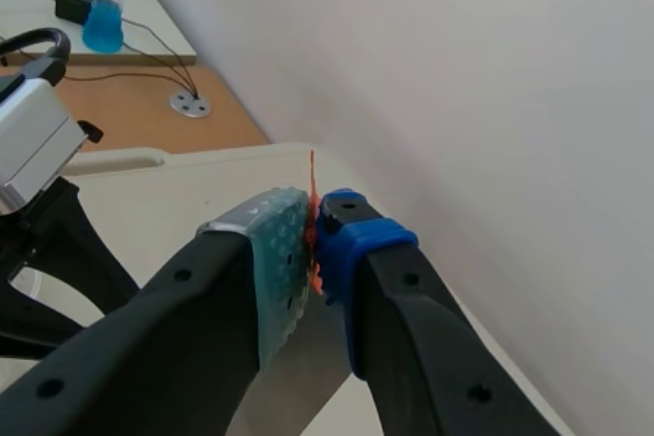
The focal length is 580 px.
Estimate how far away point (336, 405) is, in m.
0.461
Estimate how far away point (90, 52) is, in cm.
101.0
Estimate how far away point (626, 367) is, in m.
0.637
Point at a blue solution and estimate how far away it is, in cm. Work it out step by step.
Pixel: (101, 33)
Edge pixels: (84, 25), (120, 25)
Size in pixels = 120 − 84 = 36 px
Physical size ≈ 6.2 cm
Depth = focal length × physical size ÷ size in pixels = 580 × 6.2 ÷ 36 = 99.9 cm
